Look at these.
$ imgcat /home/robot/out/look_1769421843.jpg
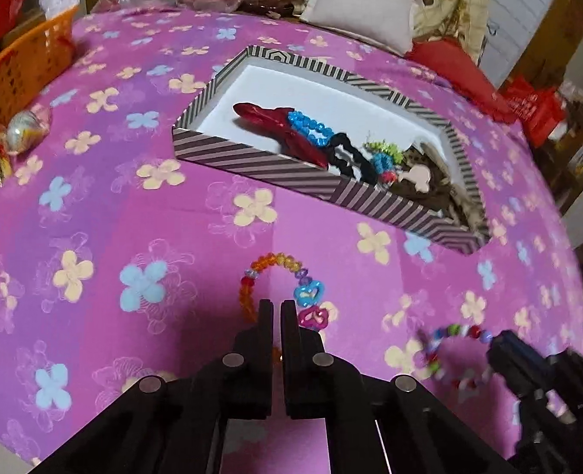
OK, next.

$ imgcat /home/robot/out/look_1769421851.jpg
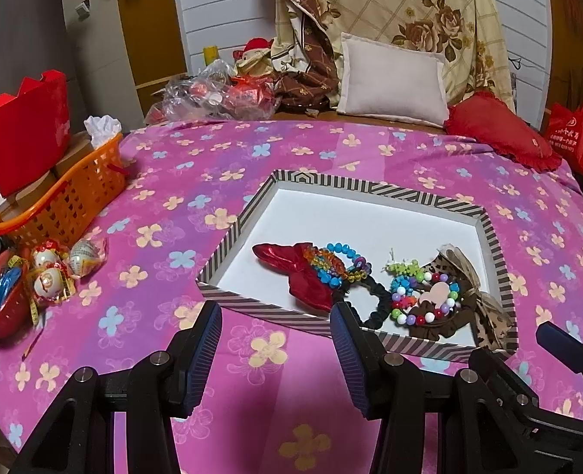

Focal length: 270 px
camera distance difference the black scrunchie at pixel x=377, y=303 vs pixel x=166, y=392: 19.7 cm.
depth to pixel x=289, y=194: 40.6 cm.
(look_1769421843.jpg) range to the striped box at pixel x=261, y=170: 21.6 cm.
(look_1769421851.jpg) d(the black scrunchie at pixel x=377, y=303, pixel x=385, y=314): 2.0 cm.
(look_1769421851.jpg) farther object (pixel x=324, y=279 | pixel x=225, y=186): Pixel x=225, y=186.
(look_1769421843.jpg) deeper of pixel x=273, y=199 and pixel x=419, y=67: Pixel x=419, y=67.
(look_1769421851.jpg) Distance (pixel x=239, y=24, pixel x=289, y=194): 96.9 cm.
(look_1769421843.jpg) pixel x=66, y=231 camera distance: 16.0 cm.
